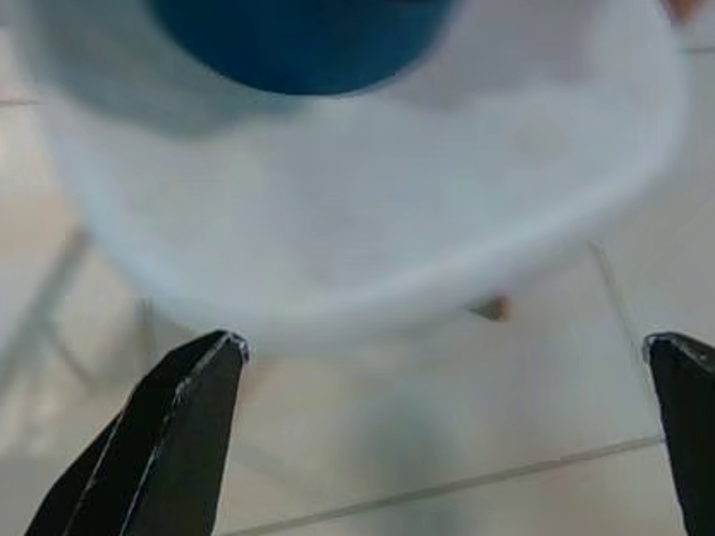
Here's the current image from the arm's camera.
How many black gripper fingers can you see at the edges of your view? You can see two black gripper fingers.
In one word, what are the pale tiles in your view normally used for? Flooring
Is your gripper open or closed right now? It is open.
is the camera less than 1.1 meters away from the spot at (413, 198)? yes
